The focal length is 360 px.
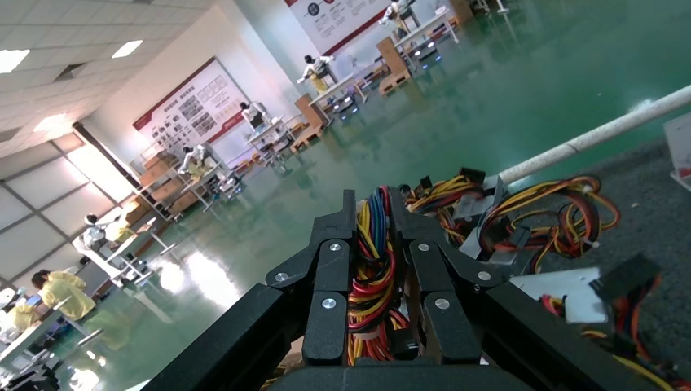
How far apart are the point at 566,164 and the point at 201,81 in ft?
25.80

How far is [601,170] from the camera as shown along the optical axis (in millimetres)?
622

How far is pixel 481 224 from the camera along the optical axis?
42.3 cm

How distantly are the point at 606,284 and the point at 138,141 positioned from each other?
9147 mm

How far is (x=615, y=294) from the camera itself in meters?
0.29

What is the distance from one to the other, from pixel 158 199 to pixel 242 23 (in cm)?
447.5

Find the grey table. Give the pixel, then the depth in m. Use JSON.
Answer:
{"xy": [652, 186], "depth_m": 0.537}

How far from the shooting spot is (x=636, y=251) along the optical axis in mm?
476

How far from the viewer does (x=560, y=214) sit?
39.2 cm

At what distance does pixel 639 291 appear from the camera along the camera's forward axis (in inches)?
11.23

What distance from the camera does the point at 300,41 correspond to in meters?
6.74

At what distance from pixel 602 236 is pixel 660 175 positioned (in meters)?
0.14

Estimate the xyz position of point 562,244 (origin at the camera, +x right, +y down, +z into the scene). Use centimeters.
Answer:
(22.8, 4.9, 37.6)

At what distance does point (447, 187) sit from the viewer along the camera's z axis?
1.639 feet

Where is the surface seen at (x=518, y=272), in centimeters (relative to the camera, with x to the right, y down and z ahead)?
(18.9, 8.1, 39.2)

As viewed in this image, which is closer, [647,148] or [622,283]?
[622,283]

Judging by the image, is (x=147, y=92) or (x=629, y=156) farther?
(x=147, y=92)

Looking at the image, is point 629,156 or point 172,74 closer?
point 629,156
